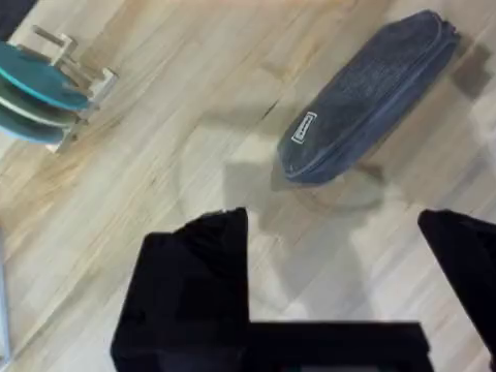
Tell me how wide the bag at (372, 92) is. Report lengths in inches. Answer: The bag at (372, 92): about 3 in.
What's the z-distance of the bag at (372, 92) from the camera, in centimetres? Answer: It's roughly 38 cm from the lens.
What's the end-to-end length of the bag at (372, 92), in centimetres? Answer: It measures roughly 23 cm.
